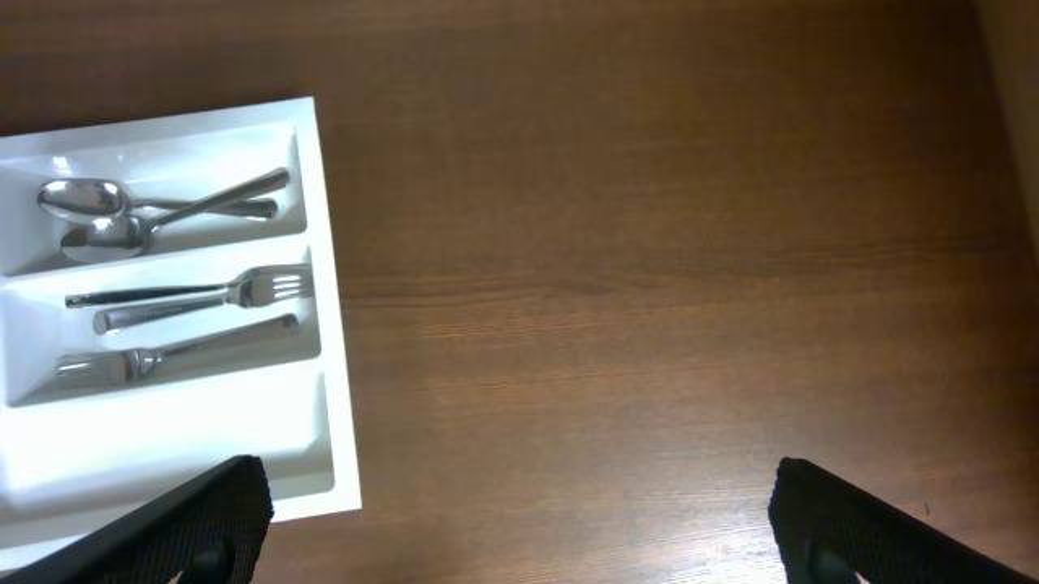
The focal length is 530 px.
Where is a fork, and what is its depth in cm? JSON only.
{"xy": [117, 367], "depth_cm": 44.8}
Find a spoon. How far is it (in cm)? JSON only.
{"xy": [114, 237], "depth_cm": 44.7}
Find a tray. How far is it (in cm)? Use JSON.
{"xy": [103, 445], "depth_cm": 43.8}
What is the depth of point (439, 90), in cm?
50.1
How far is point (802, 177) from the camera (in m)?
0.504
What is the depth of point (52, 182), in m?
0.446
